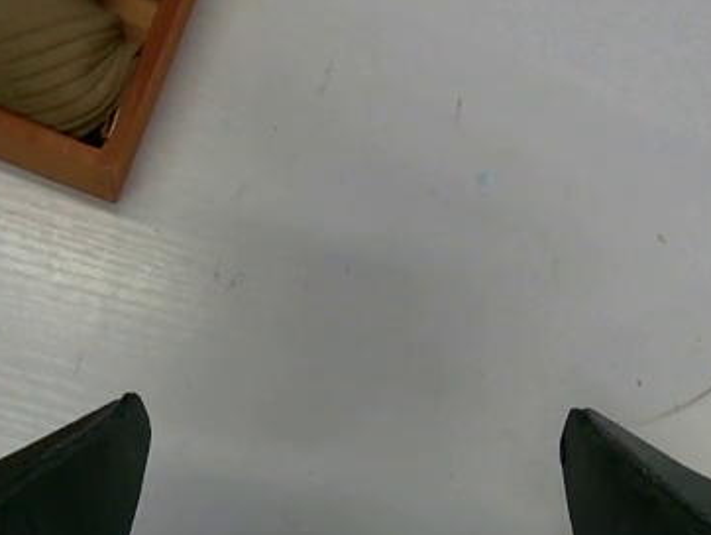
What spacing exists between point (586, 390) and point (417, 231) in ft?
0.38

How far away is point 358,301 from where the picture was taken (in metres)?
0.34

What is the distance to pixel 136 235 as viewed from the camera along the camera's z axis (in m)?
0.32

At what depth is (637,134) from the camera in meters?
0.40

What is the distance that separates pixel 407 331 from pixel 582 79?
160 millimetres

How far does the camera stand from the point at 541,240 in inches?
14.75

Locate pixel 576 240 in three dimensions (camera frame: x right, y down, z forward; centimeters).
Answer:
(11.0, -1.3, 38.0)

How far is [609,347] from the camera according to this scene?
14.86 inches

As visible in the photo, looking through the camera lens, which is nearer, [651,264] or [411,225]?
[411,225]

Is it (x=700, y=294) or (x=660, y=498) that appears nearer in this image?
(x=660, y=498)

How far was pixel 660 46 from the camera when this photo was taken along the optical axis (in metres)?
0.41

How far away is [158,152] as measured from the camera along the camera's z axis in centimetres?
33.1

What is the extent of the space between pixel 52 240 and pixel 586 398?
0.829 feet

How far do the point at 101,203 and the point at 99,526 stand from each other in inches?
8.58

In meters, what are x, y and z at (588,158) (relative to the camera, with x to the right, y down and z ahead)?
(0.117, -0.054, 0.388)

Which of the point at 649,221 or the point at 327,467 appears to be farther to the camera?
the point at 649,221

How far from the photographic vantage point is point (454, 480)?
34.5 cm

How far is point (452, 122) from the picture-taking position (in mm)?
371

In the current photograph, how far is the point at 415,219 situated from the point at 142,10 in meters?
0.15

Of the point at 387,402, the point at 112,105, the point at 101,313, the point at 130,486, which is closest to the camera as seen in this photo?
the point at 130,486

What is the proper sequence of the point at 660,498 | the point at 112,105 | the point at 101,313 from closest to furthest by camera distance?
1. the point at 660,498
2. the point at 112,105
3. the point at 101,313

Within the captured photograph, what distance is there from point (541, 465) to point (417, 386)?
74 millimetres

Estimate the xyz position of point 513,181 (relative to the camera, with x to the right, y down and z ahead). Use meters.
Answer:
(0.077, -0.041, 0.375)
